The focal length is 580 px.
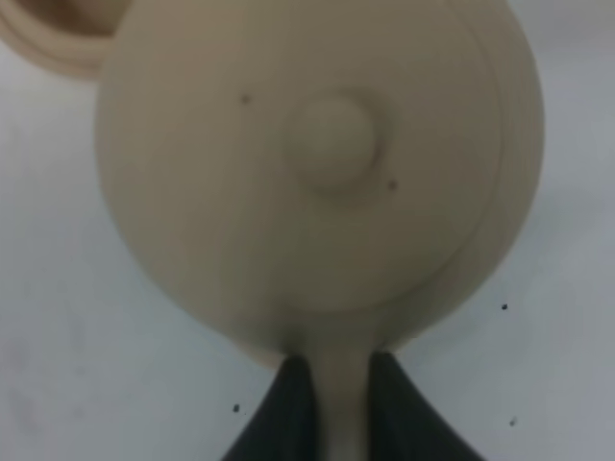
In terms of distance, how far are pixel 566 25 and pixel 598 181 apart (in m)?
0.075

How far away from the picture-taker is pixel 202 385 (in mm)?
247

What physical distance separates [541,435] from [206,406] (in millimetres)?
182

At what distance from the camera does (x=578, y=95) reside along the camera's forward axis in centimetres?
26.3

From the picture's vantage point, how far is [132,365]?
23.6 cm

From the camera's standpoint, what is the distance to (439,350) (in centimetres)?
27.8

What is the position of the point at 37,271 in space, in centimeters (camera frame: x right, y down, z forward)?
(-10.0, 1.4, 21.8)

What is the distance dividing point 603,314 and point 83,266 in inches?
9.98

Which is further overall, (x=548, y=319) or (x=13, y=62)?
(x=548, y=319)

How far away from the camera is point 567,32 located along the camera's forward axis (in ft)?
0.831

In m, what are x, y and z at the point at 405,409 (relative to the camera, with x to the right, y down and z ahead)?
(0.016, 0.028, 0.093)

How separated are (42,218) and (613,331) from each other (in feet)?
0.918

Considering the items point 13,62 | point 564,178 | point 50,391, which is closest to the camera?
point 13,62

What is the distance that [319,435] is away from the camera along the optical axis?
0.108 metres

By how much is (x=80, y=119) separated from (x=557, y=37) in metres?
0.199

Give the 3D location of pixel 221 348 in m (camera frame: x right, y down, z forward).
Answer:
(-0.036, 0.048, 0.245)

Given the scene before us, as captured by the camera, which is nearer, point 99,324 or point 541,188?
point 99,324

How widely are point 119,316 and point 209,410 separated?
59 mm

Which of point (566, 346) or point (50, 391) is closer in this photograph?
point (50, 391)

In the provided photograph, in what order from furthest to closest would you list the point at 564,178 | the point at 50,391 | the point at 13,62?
the point at 564,178, the point at 50,391, the point at 13,62

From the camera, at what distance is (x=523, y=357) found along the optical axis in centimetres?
29.4

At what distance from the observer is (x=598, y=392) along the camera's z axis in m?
0.316

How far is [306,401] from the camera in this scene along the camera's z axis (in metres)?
0.097
